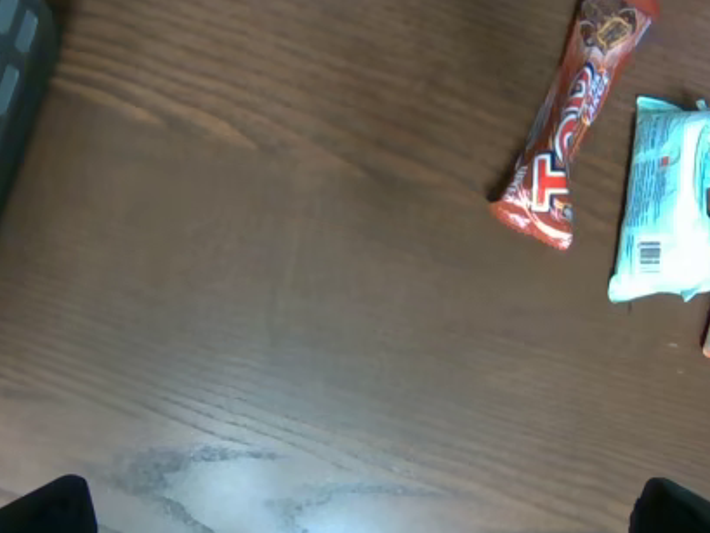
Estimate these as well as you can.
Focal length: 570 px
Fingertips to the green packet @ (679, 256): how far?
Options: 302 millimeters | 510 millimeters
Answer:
302 millimeters
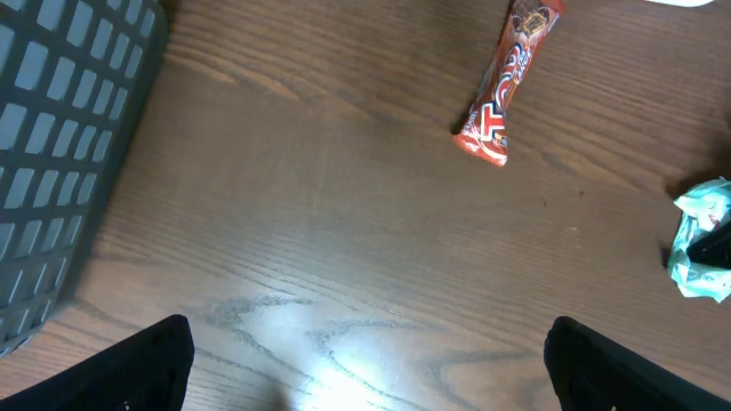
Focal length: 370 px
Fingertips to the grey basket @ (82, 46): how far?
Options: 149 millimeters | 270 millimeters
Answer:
270 millimeters
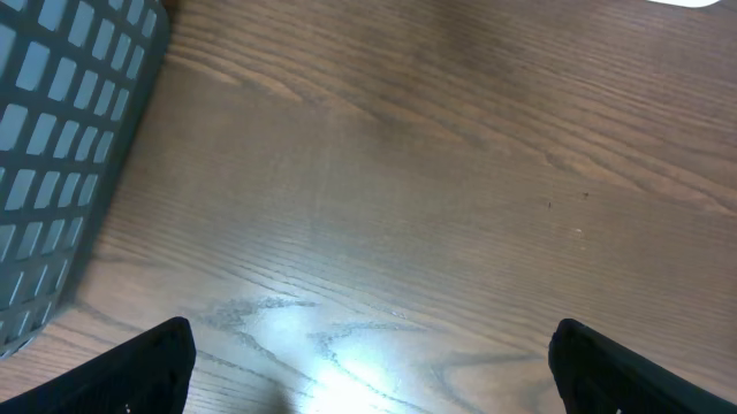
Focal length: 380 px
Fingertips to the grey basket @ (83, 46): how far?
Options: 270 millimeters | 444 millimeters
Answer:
270 millimeters
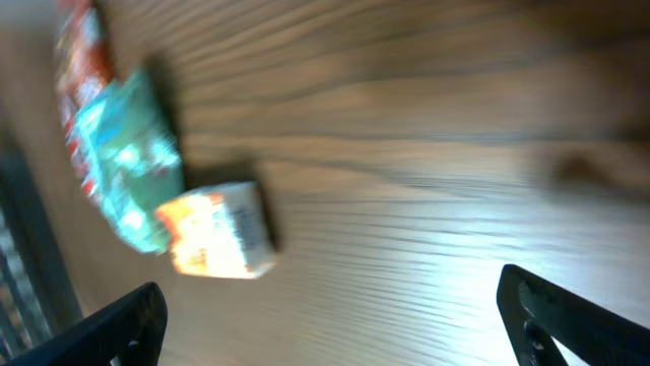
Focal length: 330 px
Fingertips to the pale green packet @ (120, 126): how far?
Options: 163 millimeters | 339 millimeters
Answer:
163 millimeters
